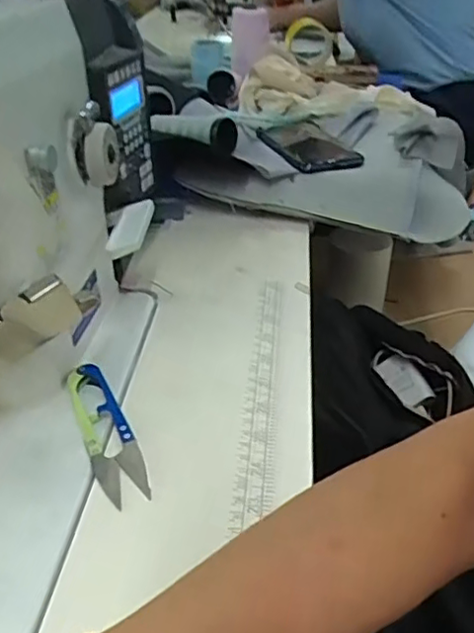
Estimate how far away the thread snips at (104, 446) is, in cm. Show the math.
Opposite edges: (71, 372), (121, 510)
True span ≈ 8.8 cm
Span in pixels = √((121 − 71)² + (510 − 372)²) = 147 px
Focal length ≈ 610 px
Distance from the camera = focal length × true span ÷ span in pixels = 610 × 8.8 ÷ 147 = 36.5 cm
